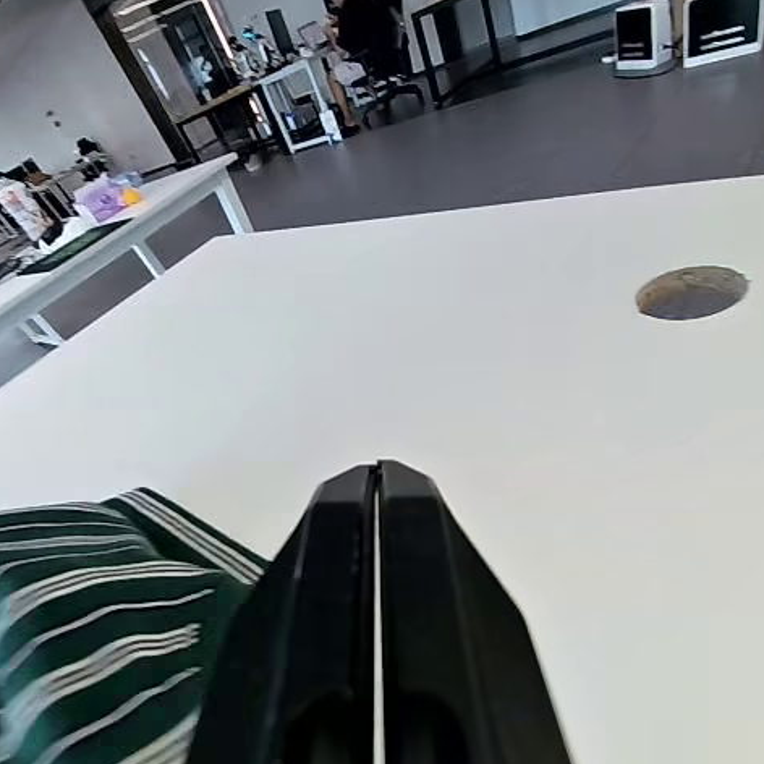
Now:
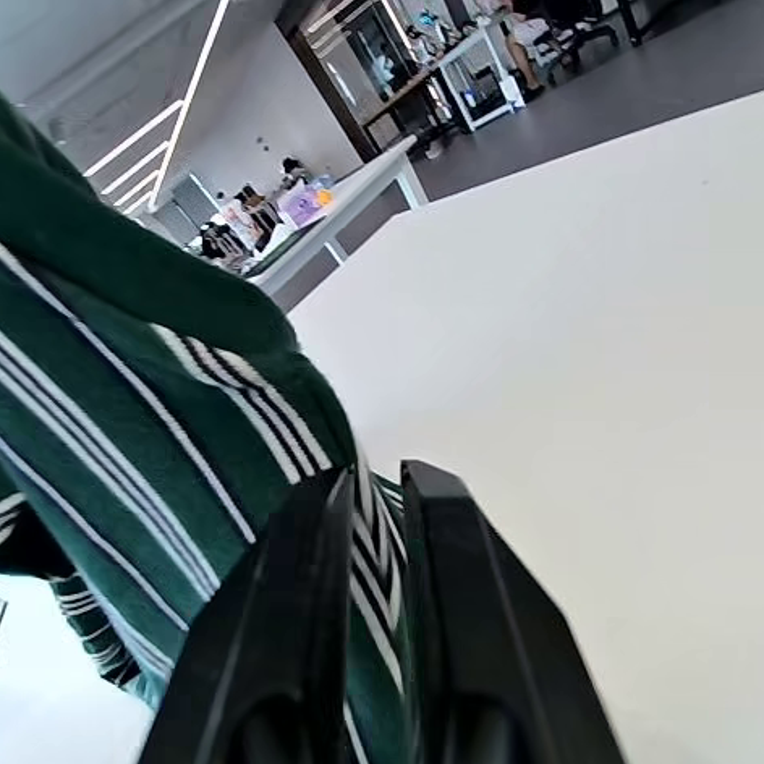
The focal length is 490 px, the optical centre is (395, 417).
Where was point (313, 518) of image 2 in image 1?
on the gripper
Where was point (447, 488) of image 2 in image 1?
on the gripper
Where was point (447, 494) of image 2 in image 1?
on the gripper
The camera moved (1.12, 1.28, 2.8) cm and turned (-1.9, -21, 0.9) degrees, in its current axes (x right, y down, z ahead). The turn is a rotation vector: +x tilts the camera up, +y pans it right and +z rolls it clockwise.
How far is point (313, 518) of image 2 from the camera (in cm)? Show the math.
Same point in image 1: it moves with the camera, so can't triangulate
Depth by eye ≈ 8.0 cm
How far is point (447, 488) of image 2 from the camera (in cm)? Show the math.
Same point in image 1: it moves with the camera, so can't triangulate
Depth by eye ≈ 8.7 cm
